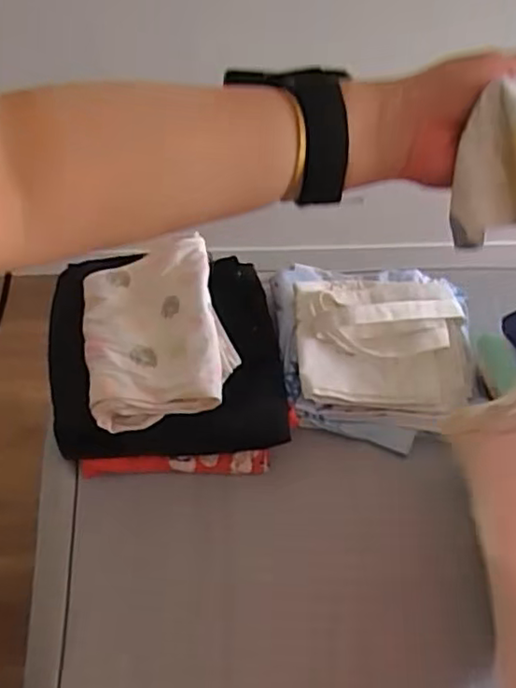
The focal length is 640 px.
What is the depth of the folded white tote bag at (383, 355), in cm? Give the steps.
Opposite edges: (296, 346), (469, 346)
Actual span ≈ 20.4 cm
Apparent span = 469 - 296 = 173 px
Depth = focal length · actual span / apparent span = 640 · 20.4 / 173 = 75.5 cm
